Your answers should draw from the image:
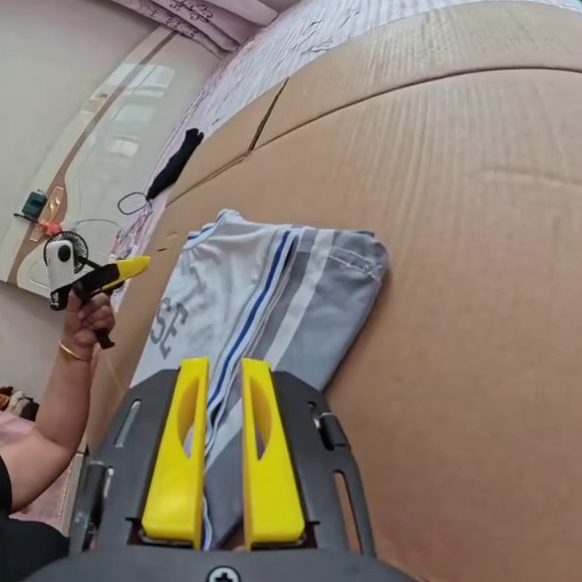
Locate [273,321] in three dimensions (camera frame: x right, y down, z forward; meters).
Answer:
(-0.021, 0.038, 0.353)

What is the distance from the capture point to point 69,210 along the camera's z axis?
1.72 metres

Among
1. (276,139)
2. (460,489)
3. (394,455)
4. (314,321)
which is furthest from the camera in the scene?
(276,139)

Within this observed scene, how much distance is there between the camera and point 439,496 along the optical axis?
0.16 m

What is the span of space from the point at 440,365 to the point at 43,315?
2.51 m

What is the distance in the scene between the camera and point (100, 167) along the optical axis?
188.7 cm

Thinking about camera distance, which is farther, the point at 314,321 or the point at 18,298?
the point at 18,298

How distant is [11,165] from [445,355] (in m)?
2.95

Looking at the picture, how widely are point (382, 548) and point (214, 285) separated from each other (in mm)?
452

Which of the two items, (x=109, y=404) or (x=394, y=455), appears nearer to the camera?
(x=394, y=455)

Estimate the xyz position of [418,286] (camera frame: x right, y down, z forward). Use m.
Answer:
(0.123, -0.009, 0.266)

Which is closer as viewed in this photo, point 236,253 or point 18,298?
point 236,253

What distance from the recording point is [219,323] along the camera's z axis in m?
0.42

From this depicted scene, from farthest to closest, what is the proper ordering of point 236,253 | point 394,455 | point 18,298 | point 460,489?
point 18,298
point 236,253
point 394,455
point 460,489

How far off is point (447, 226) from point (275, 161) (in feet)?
1.45

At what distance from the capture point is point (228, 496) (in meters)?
0.26

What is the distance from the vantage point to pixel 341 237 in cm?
33.2

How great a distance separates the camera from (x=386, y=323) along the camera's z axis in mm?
270

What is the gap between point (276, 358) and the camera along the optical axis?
0.33 metres

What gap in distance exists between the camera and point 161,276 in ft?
2.84

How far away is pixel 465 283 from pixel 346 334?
0.12 metres

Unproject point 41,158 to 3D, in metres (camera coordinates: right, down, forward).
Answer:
(-1.936, -1.297, 1.666)

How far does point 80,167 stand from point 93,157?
0.14 meters
